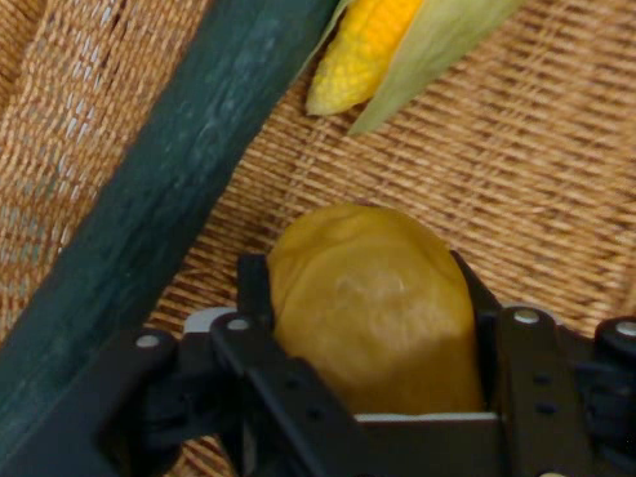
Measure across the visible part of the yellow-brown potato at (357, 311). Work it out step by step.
Physical span ~ 4.0 cm
Endpoints: (273, 319), (470, 301)
Span in pixels = sqrt((470 - 273)**2 + (319 - 301)**2) = 198 px
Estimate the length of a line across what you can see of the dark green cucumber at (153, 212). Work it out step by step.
Physical span ~ 3.3 cm
Endpoints: (107, 183), (194, 238)
Span in pixels = sqrt((194 - 107)**2 + (238 - 183)**2) = 103 px
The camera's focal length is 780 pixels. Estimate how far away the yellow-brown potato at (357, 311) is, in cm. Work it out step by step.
Distance from the camera = focal length * physical span / span in pixels = 780 * 4.0 / 198 = 15.8 cm
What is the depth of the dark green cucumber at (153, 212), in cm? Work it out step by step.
Distance from the camera = focal length * physical span / span in pixels = 780 * 3.3 / 103 = 25.0 cm
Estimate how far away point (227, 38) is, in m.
0.249
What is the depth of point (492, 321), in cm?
15.2
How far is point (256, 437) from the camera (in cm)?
12.0
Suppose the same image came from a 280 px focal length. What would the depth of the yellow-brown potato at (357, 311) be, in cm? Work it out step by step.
Distance from the camera = focal length * physical span / span in pixels = 280 * 4.0 / 198 = 5.7 cm
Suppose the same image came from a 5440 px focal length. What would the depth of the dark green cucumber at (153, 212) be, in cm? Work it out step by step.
Distance from the camera = focal length * physical span / span in pixels = 5440 * 3.3 / 103 = 174.3 cm
